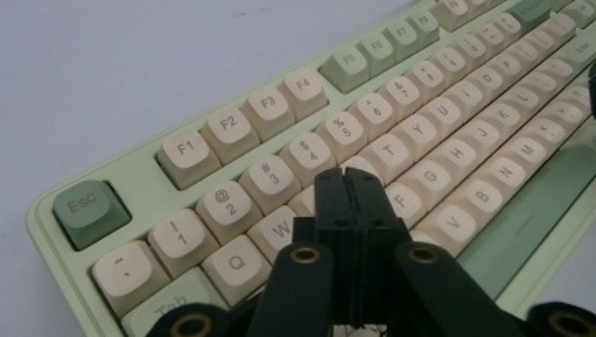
distance from camera to the Esc key seen at (88, 209) (m)? Digits only.
=> 0.117
distance from camera to the keys seen at (417, 156) (m)? Digits only.
=> 0.153
distance from camera to the spot at (450, 273) (m)? Digits only.
=> 0.064
